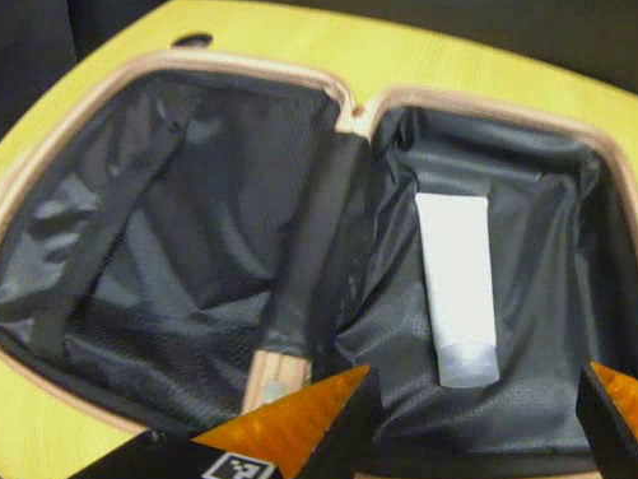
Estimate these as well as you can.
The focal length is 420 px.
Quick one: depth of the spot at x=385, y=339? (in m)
approx. 0.253 meters

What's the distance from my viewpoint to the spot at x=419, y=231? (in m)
approx. 0.302 meters

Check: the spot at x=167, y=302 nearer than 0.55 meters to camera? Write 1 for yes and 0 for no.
1

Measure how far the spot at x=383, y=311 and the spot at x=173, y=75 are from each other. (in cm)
approx. 28.8 centimeters

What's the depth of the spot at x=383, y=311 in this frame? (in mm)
approx. 262 millimeters

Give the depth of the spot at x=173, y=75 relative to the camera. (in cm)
approx. 33.0 centimeters

